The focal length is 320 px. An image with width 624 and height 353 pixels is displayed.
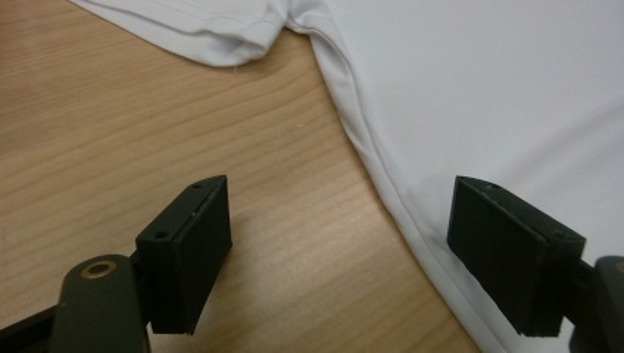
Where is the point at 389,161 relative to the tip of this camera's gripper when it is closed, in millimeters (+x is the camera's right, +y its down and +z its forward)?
(20, -13, 8)

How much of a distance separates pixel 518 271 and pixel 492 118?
0.279 ft

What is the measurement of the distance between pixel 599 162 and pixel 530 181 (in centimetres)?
3.1

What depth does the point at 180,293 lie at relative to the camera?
64 millimetres

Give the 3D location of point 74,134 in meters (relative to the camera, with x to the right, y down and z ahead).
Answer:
(-0.095, -0.017, 0.127)

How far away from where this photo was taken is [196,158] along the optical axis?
12.2cm

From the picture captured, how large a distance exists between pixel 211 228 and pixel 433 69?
0.402ft

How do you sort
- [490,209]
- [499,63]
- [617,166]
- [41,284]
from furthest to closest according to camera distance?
[499,63]
[617,166]
[41,284]
[490,209]

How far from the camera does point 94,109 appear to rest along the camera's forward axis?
0.133 metres

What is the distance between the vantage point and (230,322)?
0.095 m

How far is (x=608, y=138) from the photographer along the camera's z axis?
129 mm

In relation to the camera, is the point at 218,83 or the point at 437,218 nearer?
the point at 437,218

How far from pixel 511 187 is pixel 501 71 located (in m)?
0.062

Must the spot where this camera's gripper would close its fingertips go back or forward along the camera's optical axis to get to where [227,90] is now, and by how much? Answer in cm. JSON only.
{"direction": "forward", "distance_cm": 2.6}

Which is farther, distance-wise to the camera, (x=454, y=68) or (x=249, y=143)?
(x=454, y=68)

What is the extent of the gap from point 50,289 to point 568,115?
204 millimetres

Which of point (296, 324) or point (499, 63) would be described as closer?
point (296, 324)

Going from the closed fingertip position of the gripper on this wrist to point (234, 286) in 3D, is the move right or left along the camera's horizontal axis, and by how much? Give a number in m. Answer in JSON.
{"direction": "left", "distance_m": 0.034}

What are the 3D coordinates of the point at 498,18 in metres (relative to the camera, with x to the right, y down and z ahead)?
(0.097, -0.083, 0.165)

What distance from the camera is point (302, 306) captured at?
0.320ft

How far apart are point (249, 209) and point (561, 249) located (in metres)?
0.087

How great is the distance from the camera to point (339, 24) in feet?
0.532

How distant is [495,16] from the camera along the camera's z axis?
167 millimetres

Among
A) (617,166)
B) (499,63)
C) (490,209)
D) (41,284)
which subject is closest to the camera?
(490,209)

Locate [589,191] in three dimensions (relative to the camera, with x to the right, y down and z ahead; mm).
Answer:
(103, 6, 117)

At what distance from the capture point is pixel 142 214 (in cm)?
11.1

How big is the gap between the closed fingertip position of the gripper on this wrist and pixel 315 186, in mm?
10
